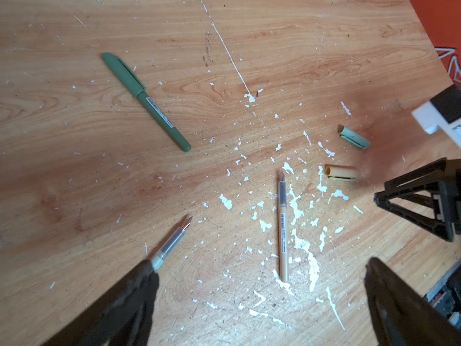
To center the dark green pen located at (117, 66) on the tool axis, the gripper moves 6.2 in to the left and 2.2 in up.
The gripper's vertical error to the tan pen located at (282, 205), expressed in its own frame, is 3.7 in down.
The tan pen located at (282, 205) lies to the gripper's right.
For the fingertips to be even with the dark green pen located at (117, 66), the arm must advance 7.8 in.
